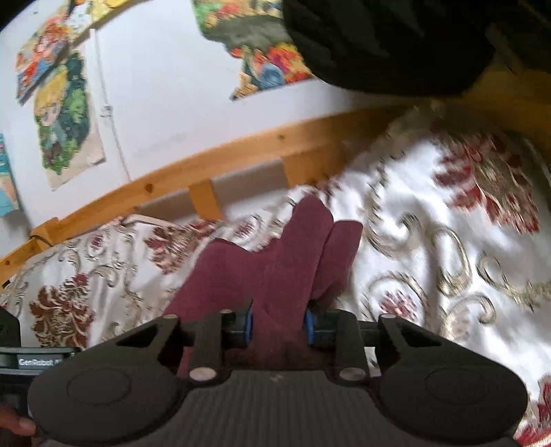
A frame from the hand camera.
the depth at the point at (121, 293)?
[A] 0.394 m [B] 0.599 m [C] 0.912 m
A
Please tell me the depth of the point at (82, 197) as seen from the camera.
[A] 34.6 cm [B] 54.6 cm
B
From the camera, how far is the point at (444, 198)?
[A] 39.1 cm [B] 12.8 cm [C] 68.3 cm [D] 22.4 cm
D
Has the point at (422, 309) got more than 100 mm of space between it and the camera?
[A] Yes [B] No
A
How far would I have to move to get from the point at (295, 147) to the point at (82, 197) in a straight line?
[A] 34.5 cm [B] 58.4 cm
B
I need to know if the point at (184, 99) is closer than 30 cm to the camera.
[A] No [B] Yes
A
